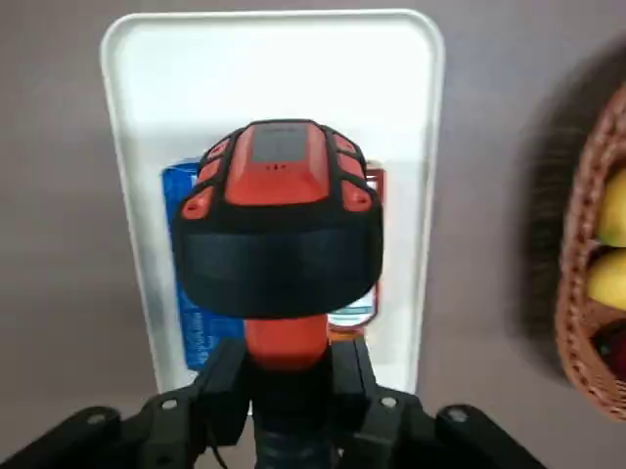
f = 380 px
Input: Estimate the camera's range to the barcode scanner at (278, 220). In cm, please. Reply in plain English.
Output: The barcode scanner at (278, 220) lies at roughly 9.0 cm from the camera.
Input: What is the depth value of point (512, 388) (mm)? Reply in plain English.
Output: Looking through the camera, point (512, 388) is about 395 mm away.
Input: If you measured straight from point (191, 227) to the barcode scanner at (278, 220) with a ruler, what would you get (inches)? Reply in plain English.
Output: A string stretched from point (191, 227) to the barcode scanner at (278, 220) would measure 0.8 in.
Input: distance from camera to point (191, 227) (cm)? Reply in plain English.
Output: Along the camera's viewing axis, point (191, 227) is 9.2 cm out.
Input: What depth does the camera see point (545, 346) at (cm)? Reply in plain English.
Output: Point (545, 346) appears at a camera distance of 37.9 cm.
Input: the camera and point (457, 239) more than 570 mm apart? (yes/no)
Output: No
